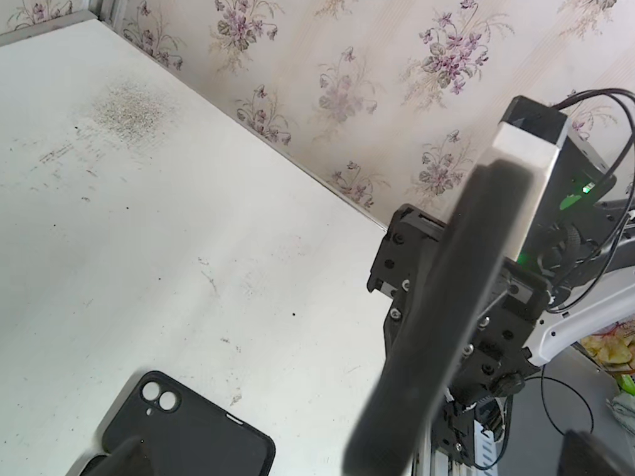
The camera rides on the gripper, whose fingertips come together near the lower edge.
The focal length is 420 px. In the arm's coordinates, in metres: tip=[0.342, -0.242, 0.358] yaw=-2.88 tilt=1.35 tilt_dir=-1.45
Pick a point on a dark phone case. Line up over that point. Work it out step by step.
Dark phone case: pixel (210, 453)
Going straight down, the gripper lands at: (359, 461)
Gap right in the image ≈ 0.044 m, after correcting for the viewing angle (in raw pixels, the point is left of the landing spot)
Gap up in the image ≈ 0.126 m
Image right, in the arm's axes = (cos(yaw), sin(yaw)) = (cos(-2.88), sin(-2.88)) = (-0.966, -0.259)
Image up, in the arm's axes = (-sin(yaw), cos(yaw)) = (0.259, -0.966)
Move = gap right × image right + gap up × image up = 0.044 × (-0.966, -0.259) + 0.126 × (0.259, -0.966) = (-0.010, -0.133) m
Target = tip + move = (0.342, -0.242) + (-0.010, -0.133) = (0.332, -0.375) m
Length of the move = √((-0.010)² + (-0.133)²) = 0.133 m
Lined up before the move (within 0.02 m)? 0.133 ≥ 0.02, so no
